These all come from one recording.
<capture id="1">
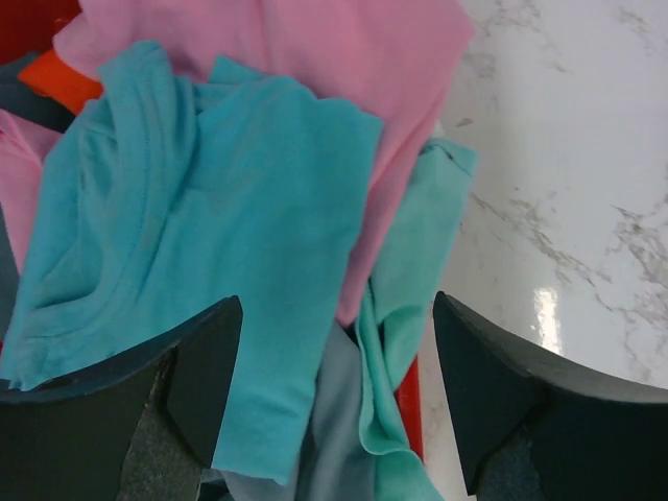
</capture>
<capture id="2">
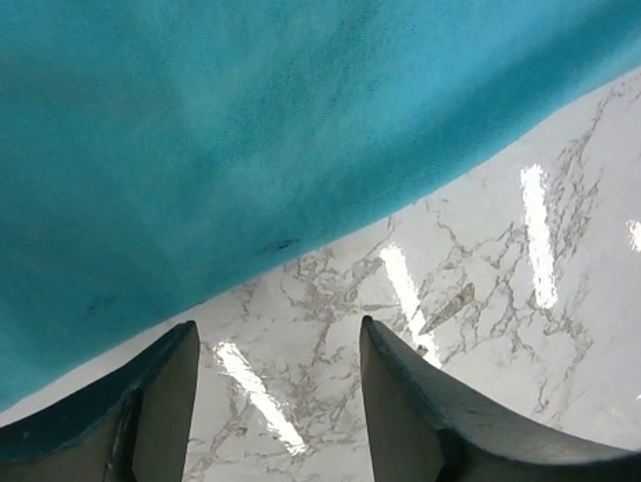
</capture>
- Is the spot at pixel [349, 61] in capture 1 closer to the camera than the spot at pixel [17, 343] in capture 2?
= No
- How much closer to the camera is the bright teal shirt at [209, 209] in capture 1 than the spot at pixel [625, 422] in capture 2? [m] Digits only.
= 0.110
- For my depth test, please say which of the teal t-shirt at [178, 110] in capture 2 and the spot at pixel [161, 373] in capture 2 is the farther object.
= teal t-shirt at [178, 110] in capture 2
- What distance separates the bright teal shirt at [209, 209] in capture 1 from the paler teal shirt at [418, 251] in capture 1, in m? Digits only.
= 0.110
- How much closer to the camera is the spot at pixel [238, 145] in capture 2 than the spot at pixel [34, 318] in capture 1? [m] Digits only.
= 0.084
